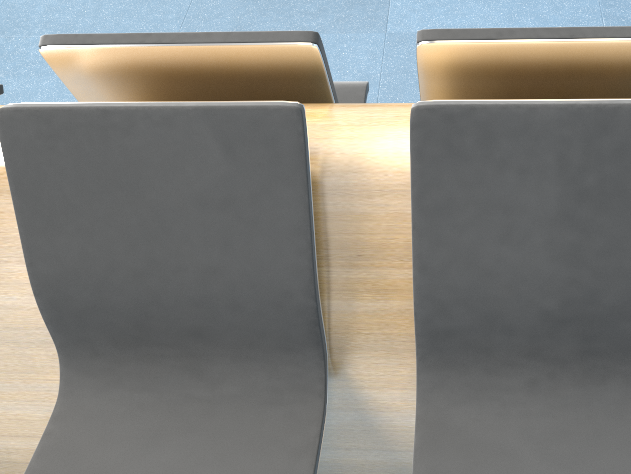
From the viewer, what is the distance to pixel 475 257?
1.40 meters

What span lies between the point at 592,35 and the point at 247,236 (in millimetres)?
645

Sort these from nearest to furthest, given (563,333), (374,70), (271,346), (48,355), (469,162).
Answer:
(469,162), (563,333), (271,346), (48,355), (374,70)

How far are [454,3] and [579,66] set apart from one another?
5.69 feet

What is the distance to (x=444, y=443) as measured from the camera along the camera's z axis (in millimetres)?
1491

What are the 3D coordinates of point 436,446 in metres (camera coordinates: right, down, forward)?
(0.20, 0.35, 1.49)

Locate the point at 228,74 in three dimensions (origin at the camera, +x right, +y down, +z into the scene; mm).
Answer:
(-154, -288, 1581)

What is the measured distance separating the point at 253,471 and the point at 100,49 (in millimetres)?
758

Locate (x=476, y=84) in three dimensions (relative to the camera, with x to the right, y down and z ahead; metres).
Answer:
(0.28, -0.27, 1.54)

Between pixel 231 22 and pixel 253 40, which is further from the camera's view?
pixel 231 22

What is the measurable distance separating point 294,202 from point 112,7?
86.8 inches

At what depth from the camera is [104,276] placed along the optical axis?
152cm

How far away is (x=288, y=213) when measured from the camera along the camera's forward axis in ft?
4.65

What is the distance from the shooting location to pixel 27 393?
176cm

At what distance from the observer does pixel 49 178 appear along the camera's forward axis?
1458mm

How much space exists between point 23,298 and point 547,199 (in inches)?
37.6

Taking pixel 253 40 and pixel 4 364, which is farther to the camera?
pixel 4 364

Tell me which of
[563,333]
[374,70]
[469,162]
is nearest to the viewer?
[469,162]

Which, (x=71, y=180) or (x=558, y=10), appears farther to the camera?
(x=558, y=10)

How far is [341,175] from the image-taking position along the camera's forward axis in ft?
4.75

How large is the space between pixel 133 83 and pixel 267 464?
2.36 feet

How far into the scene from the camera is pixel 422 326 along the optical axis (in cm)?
148

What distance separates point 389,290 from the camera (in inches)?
60.2
